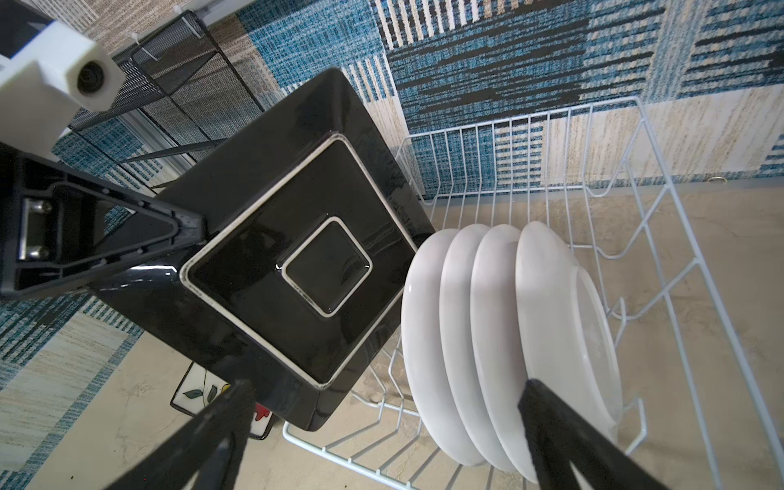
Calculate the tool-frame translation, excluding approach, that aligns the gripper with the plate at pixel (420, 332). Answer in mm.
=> right: 23 millimetres, then down: 58 millimetres
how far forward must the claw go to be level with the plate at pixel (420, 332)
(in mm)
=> 91 millimetres
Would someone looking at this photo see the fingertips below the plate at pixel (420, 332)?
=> yes
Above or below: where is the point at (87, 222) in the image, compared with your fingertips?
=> above
